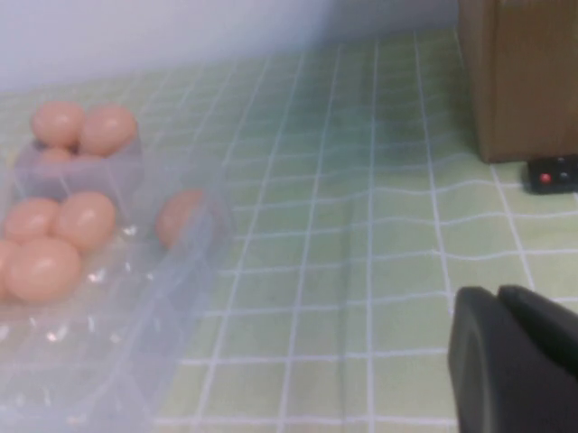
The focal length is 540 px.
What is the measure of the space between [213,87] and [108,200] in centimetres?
28.9

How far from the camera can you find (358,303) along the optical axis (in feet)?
1.11

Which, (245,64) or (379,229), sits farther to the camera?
(245,64)

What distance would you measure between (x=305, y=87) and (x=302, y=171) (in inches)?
7.19

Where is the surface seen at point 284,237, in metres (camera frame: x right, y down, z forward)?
(0.002, 0.011, 0.409)

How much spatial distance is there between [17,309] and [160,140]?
24.8cm

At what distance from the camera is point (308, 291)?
0.36 metres

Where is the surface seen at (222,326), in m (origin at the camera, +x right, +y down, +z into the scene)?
(-0.038, 0.067, 0.350)

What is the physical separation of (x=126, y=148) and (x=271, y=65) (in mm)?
280

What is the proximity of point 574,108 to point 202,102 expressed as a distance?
1.347ft

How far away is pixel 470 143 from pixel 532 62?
0.10 metres

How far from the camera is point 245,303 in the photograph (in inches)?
14.26

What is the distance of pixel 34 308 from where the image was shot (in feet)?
1.34

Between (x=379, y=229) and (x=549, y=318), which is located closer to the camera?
(x=549, y=318)

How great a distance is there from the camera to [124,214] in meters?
0.45

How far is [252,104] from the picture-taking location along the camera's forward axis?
618mm

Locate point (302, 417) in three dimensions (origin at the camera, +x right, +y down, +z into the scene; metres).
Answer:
(0.011, 0.101, 0.285)

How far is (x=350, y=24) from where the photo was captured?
691mm

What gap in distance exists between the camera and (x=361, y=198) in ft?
1.39

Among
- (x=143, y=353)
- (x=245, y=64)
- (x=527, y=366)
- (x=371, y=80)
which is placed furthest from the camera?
(x=245, y=64)

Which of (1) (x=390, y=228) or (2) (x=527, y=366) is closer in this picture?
(2) (x=527, y=366)

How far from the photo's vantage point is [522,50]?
360mm

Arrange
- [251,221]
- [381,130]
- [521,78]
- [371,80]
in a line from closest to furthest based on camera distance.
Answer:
[521,78] < [251,221] < [381,130] < [371,80]
